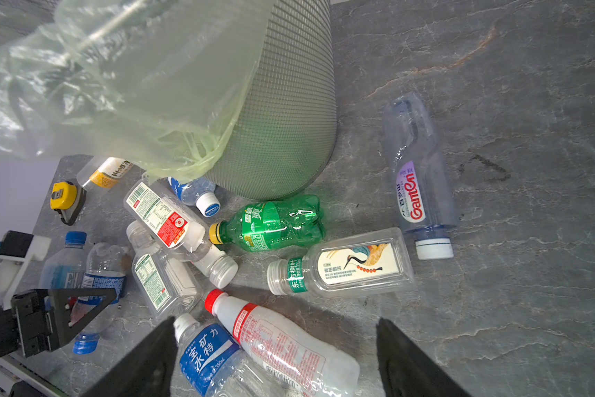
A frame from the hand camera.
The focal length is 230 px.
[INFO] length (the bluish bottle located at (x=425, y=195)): 18.0 centimetres
